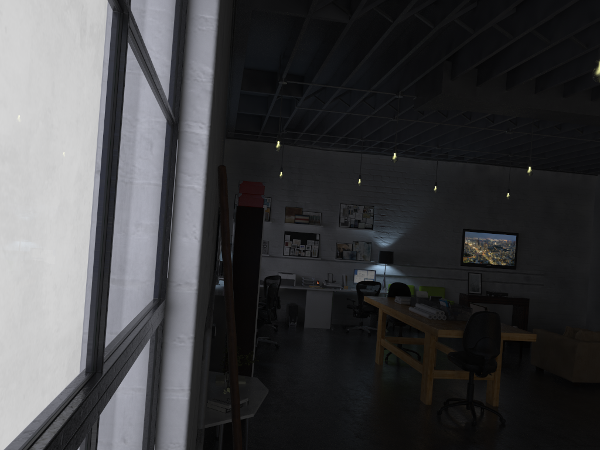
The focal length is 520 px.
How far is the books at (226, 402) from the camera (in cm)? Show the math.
Edge pixels: (206, 403), (248, 403)
Actual span ≈ 29.5 cm
Span in pixels = 248 - 206 = 42 px
Distance from the camera = focal length · actual span / span in pixels = 520 · 29.5 / 42 = 365.2 cm
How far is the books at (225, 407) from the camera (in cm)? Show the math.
Edge pixels: (206, 405), (247, 405)
Actual span ≈ 29.3 cm
Span in pixels = 247 - 206 = 41 px
Distance from the camera = focal length · actual span / span in pixels = 520 · 29.3 / 41 = 371.6 cm
